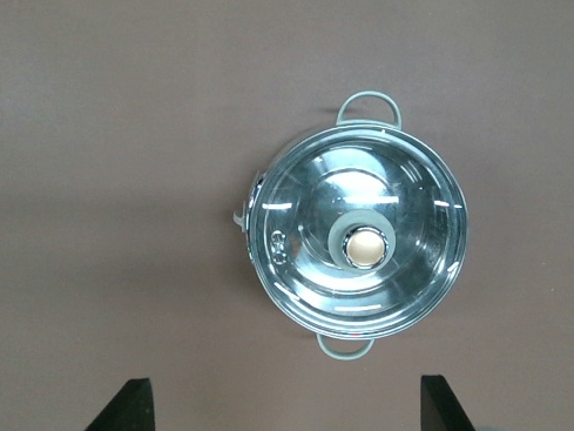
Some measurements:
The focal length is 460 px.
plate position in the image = not in this picture
